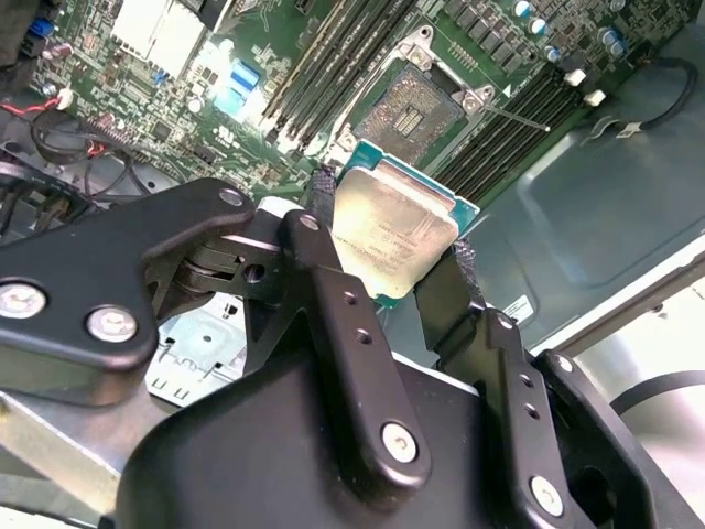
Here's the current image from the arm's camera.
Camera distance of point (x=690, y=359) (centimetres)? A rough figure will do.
33 centimetres.
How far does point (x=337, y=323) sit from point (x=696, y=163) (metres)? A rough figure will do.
0.22 metres.
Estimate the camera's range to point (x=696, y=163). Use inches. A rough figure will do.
8 inches.
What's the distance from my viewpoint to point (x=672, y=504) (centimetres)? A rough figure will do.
8 centimetres.
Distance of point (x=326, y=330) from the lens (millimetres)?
77 millimetres.
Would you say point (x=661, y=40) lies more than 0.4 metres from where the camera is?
Nope.
